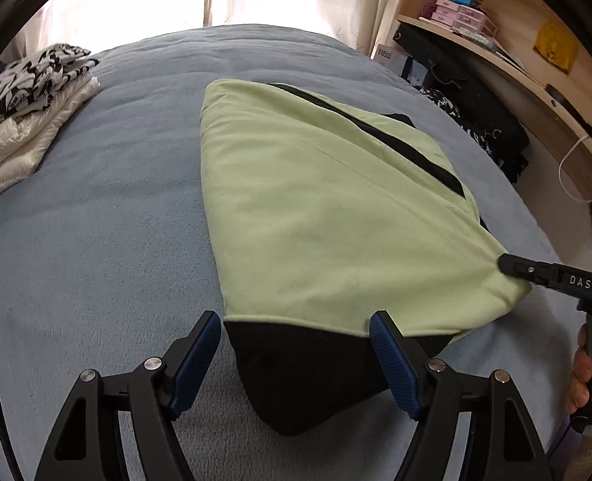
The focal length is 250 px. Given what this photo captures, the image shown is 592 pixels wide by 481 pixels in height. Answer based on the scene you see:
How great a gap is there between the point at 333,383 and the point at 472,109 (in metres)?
0.966

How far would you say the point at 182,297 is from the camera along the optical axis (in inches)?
5.65

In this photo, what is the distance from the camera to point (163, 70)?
36.0 centimetres

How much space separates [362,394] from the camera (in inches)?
3.96

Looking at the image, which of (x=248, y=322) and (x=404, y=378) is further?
(x=248, y=322)

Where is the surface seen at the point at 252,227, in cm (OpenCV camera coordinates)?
(-2.3, -0.7, 12.8)

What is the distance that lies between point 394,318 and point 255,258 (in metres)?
0.080

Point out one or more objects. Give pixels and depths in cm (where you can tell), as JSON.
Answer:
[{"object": "blue bed", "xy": [93, 220], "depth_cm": 16.1}, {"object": "pale green garment", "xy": [313, 220], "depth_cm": 13.5}, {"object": "wooden shelf", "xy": [525, 80]}]

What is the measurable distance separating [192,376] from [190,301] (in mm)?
76

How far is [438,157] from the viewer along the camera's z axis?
0.249 m

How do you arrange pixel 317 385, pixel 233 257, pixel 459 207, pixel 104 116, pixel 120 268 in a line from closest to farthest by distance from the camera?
1. pixel 317 385
2. pixel 233 257
3. pixel 120 268
4. pixel 459 207
5. pixel 104 116

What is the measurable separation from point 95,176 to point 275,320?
24.1 cm

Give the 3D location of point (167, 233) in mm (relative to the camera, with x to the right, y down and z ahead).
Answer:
(-97, -6, 169)

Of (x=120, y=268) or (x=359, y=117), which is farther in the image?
(x=359, y=117)

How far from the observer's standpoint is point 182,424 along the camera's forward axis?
0.316 ft

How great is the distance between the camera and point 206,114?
0.630ft

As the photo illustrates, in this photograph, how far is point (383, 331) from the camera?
0.095 m

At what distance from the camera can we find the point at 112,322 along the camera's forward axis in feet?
0.398
